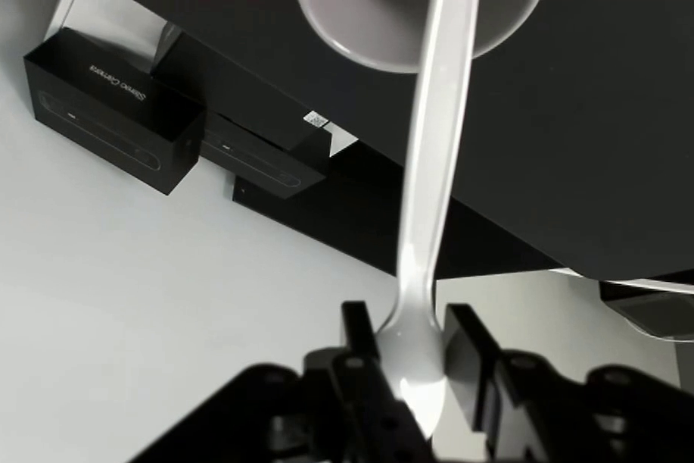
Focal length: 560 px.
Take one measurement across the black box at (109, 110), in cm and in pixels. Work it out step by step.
Actual size ≈ 12.0 cm
Endpoints: (87, 148), (134, 68)
Size in the image = sqrt((134 - 87)^2 + (148 - 68)^2) = 93 px
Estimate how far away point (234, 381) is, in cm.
11.9
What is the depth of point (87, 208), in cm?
74.8
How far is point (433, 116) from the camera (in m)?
0.145
